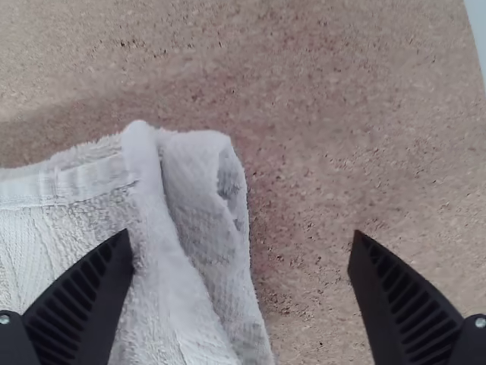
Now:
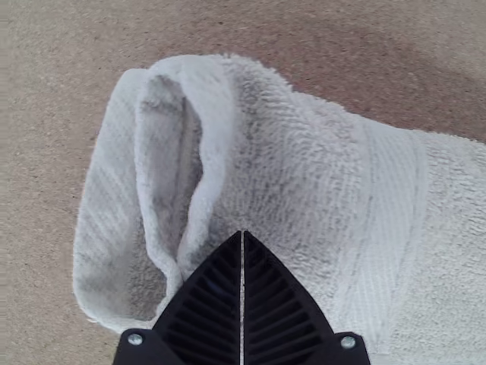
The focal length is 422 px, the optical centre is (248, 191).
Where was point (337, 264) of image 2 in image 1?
out of view
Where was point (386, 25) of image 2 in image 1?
out of view
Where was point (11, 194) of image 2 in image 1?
out of view
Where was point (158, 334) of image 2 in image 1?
on the gripper
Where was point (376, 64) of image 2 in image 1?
out of view
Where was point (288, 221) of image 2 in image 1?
out of view
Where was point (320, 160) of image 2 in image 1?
out of view
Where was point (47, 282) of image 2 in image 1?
out of view
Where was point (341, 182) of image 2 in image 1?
out of view
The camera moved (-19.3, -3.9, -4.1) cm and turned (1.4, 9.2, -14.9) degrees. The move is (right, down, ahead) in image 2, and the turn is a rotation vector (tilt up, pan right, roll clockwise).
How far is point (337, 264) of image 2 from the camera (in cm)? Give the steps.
Same point in image 1: out of view, so can't triangulate
Estimated depth ~ 15.9 cm
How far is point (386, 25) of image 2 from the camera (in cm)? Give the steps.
Same point in image 1: out of view, so can't triangulate
Estimated depth ~ 16.6 cm
